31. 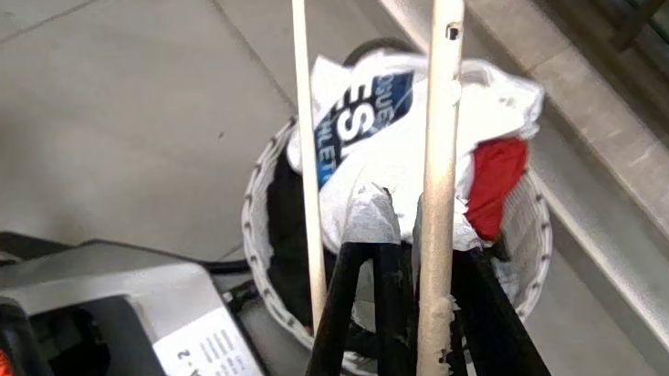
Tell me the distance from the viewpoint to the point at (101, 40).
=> 47 in.
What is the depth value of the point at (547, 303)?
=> 40 in.
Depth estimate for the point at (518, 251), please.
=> 30 in.
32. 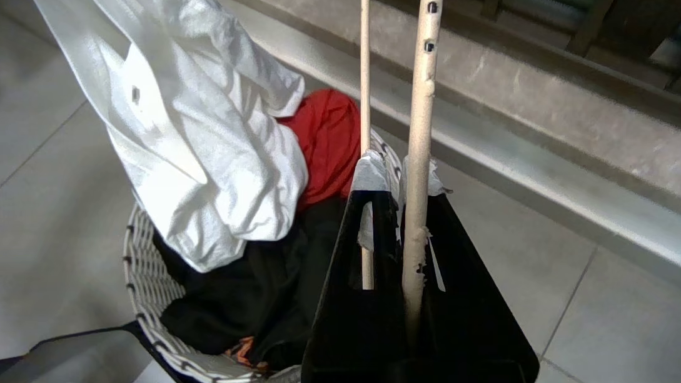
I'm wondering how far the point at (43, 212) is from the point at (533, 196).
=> 42 in.
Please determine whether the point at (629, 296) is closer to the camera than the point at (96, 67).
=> No.
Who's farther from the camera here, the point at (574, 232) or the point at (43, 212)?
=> The point at (43, 212).
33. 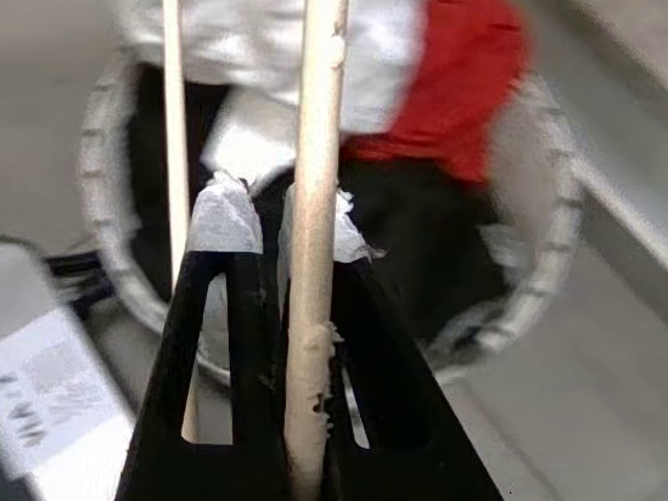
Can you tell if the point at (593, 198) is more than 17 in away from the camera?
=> Yes.
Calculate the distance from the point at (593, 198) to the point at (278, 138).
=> 21 in.
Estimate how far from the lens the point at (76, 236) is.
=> 36 in.
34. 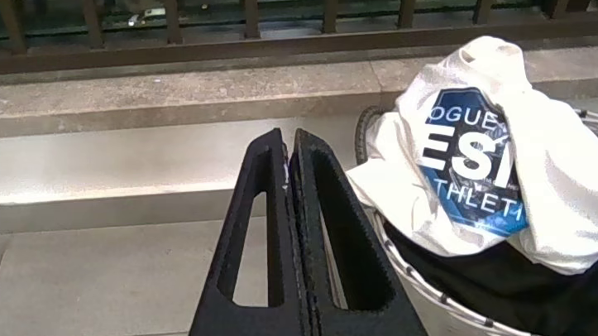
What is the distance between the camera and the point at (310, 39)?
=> 35 in.
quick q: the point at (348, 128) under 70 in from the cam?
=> Yes.
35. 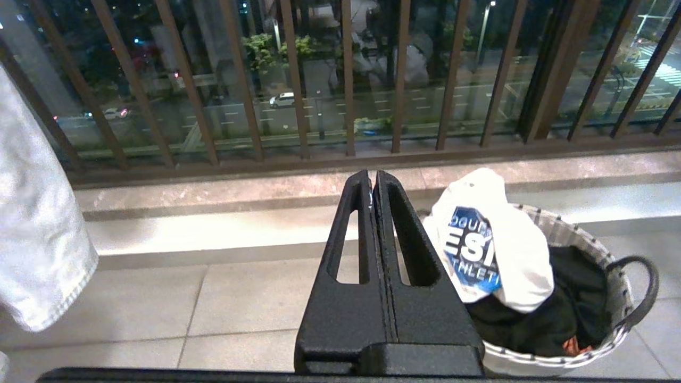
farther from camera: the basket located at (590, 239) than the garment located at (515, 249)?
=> Yes.
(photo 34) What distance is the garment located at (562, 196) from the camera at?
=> 21 in.
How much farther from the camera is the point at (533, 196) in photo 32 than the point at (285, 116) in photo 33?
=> 8 in.
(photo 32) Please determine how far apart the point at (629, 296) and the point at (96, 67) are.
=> 33 in.
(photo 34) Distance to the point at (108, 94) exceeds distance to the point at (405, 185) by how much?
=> 11 in.
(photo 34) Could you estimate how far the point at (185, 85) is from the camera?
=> 34 in.
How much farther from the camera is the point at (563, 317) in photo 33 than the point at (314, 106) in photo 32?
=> 19 in.
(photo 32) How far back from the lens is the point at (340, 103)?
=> 20 in.
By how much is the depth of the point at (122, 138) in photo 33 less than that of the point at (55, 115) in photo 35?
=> 11 in.
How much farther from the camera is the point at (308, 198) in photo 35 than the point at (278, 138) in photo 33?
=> 17 in.
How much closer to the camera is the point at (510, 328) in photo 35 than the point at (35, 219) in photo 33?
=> 11 in.
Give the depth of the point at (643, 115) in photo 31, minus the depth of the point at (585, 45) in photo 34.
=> -6 in.
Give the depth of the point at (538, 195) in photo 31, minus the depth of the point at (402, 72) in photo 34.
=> -8 in.
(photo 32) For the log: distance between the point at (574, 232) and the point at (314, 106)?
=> 22 in.
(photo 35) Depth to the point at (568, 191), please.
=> 40 in.
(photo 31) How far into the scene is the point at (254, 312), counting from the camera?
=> 39 in.
